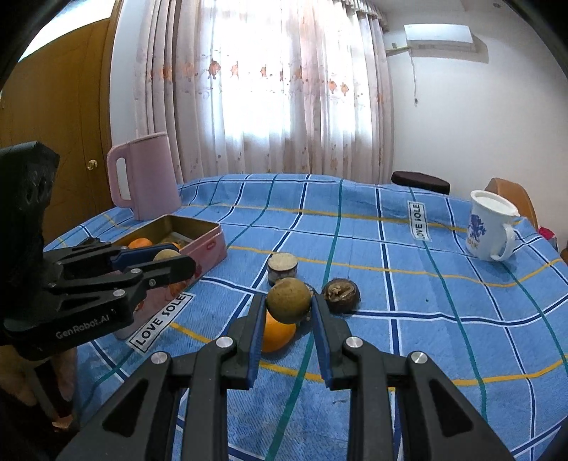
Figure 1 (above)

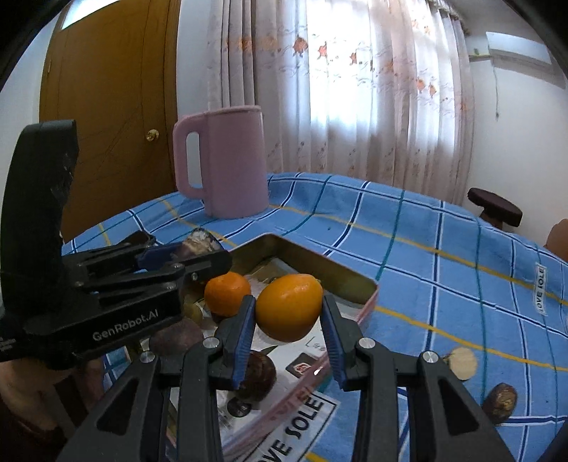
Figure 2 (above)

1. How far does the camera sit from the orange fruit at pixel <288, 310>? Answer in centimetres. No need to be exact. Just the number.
10
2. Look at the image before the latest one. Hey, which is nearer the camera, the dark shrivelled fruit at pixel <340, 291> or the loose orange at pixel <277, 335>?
loose orange
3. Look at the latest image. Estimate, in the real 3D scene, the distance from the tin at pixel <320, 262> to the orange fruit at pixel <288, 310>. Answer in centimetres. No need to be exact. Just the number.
12
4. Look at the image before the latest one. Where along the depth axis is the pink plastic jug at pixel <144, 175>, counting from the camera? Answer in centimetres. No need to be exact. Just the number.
43
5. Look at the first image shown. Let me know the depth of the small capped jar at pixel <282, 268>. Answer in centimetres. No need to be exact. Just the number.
23
